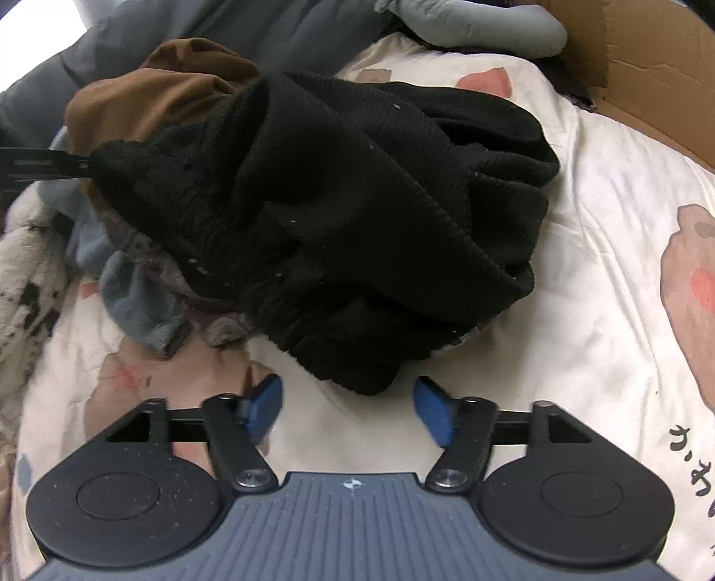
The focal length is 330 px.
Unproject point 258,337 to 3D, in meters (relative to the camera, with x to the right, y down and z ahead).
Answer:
(-0.068, 0.023, 0.219)

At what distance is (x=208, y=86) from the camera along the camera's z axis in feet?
0.813

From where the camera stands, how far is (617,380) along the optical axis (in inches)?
5.30

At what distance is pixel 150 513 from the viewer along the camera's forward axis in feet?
0.139

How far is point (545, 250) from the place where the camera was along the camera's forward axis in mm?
197

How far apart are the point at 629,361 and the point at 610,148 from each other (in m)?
0.243

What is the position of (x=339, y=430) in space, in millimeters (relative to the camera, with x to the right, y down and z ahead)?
(-10, 68, 171)

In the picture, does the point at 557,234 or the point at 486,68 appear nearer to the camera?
the point at 557,234

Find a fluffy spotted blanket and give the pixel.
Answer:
(27, 277)

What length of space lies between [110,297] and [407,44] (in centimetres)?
52.0

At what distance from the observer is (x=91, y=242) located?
26.5cm

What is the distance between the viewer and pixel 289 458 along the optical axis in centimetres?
16.7

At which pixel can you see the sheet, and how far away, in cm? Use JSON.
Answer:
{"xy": [595, 268], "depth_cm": 17.7}

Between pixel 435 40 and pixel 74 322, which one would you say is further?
pixel 435 40

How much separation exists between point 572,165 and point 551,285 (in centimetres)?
14.1

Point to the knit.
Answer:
(340, 215)

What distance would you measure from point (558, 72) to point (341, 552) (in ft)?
1.815

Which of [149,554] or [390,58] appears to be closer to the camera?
[149,554]

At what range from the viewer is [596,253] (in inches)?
7.19

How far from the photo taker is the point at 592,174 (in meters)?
0.226
